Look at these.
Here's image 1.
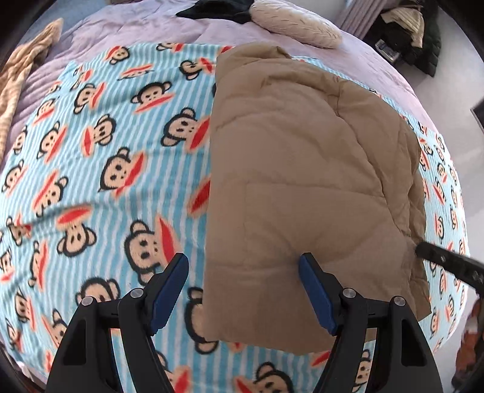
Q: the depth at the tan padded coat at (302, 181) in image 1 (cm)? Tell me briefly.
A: That's 12.6 cm.
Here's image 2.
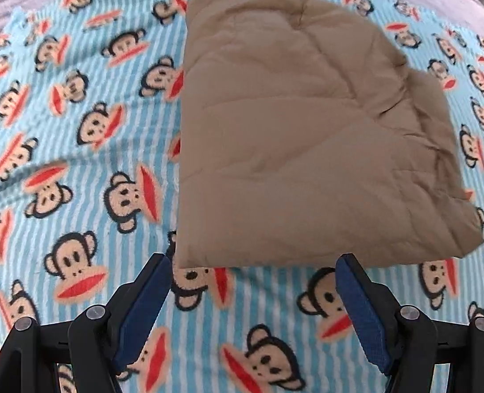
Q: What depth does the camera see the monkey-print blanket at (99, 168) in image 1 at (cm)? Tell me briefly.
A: Around 20.1 cm.
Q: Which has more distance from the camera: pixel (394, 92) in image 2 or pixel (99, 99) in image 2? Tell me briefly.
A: Pixel (99, 99) in image 2, I'd say.
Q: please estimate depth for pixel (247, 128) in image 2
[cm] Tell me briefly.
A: Somewhere near 20.3 cm.
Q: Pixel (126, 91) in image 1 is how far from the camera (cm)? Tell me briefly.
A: It's roughly 23.7 cm from the lens.
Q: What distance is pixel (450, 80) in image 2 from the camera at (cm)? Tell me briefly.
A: 37.5 cm from the camera.
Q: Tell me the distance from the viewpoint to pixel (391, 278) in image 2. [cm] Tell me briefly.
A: About 25.8 cm from the camera.
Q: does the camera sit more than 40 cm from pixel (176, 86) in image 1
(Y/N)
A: N
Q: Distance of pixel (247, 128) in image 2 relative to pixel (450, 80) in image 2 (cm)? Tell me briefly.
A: 46.1 cm
